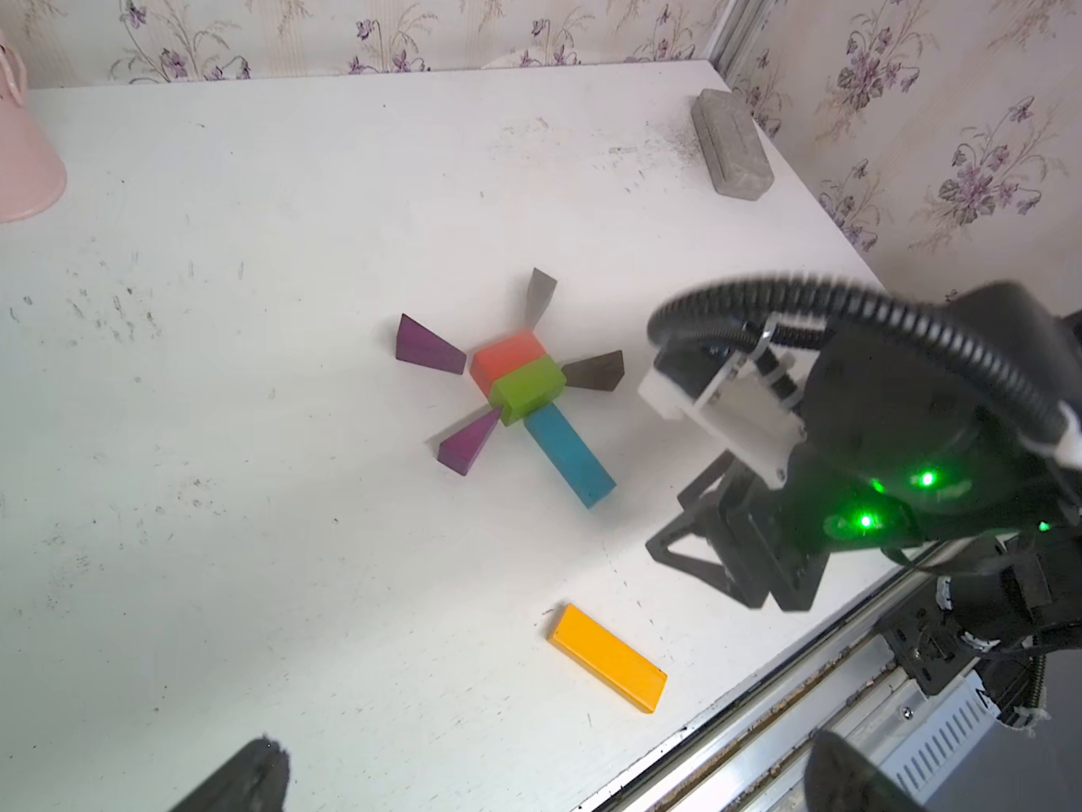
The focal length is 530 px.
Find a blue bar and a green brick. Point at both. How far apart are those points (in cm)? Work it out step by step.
Blue bar: pixel (563, 446), depth ~ 46.3 cm
Green brick: pixel (526, 390), depth ~ 44.9 cm
Difference across the image ~ 5.4 cm
Depth difference = 46.3 - 44.9 = 1.4 cm
Distance = sqrt(difference across the image**2 + depth difference**2) = sqrt(5.4**2 + 1.4**2) = 5.6 cm
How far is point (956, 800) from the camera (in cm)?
43.4
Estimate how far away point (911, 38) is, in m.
0.672
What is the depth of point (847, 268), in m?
0.696
